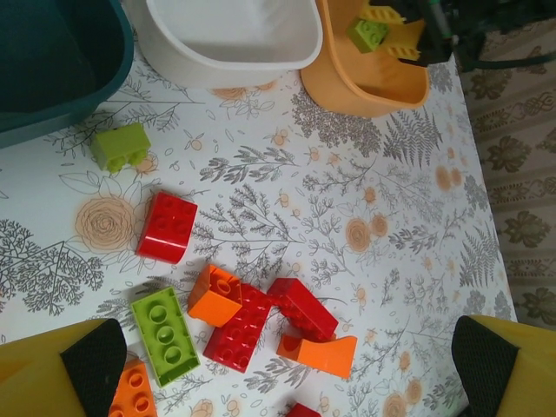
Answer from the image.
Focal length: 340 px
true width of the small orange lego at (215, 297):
4 cm.
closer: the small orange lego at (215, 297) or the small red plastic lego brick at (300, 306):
The small orange lego.
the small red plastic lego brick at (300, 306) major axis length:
7 cm.
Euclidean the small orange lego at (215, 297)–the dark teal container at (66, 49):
21 cm.
